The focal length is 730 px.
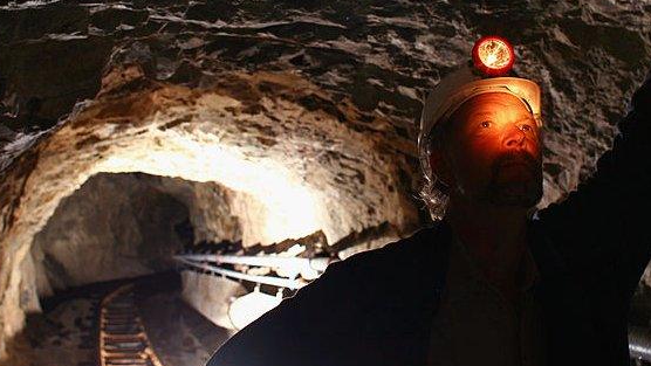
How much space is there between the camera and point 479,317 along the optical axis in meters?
1.69

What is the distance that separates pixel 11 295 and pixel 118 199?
343 inches

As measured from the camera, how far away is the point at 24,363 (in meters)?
9.38

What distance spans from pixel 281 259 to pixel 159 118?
242 cm

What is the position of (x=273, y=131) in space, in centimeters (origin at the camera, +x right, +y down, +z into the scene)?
(-43, -43, 604)

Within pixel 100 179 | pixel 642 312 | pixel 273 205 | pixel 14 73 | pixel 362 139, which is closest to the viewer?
pixel 642 312

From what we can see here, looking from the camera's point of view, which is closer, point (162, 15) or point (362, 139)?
point (162, 15)

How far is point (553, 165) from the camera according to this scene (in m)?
3.88

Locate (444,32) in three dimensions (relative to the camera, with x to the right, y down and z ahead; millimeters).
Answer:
(622, -791, 3789)

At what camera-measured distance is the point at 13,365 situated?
9.00m

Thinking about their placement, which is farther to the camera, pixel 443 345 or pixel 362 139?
pixel 362 139

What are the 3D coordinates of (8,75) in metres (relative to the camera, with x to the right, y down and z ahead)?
(-1.71, -0.58, 3.92)

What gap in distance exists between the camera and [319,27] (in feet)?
13.4

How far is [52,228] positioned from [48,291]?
1631 mm

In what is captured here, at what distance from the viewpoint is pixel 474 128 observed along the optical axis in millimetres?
1762

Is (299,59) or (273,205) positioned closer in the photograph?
(299,59)

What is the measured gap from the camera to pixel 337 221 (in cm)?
690

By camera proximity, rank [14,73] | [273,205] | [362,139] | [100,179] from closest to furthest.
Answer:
[14,73] < [362,139] < [273,205] < [100,179]

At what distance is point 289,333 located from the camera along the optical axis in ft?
5.51

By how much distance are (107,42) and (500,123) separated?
300 cm

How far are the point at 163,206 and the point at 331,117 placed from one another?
14834 mm

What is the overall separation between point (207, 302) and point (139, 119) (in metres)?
6.70

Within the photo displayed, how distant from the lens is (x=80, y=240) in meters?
17.6
